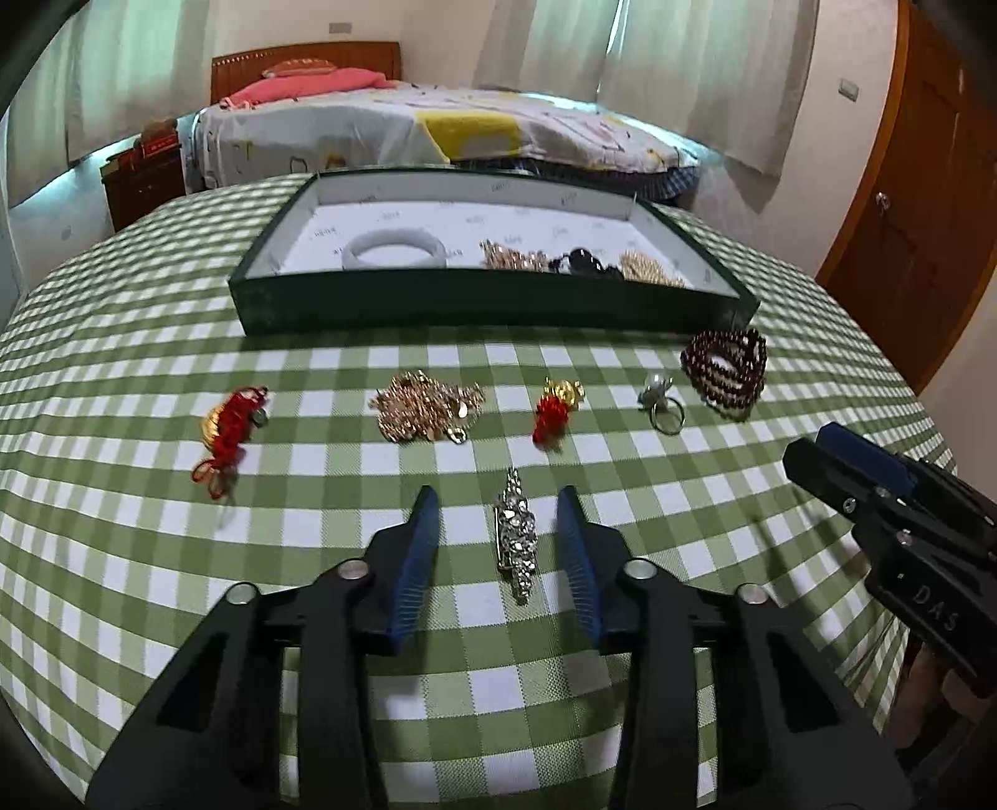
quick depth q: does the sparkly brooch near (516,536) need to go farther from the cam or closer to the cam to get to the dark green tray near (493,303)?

farther

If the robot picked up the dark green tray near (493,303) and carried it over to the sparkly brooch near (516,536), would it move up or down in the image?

down

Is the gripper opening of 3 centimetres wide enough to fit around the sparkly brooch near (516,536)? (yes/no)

yes

